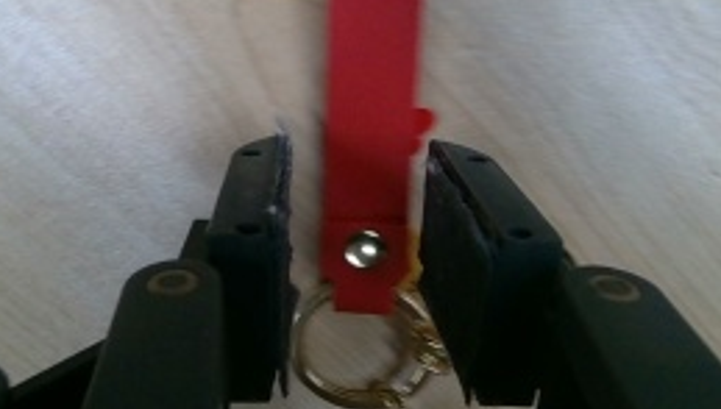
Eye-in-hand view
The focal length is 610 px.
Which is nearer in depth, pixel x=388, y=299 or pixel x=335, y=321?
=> pixel x=388, y=299
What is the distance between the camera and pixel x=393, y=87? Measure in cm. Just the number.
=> 9.0
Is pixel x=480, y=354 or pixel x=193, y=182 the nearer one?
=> pixel x=480, y=354
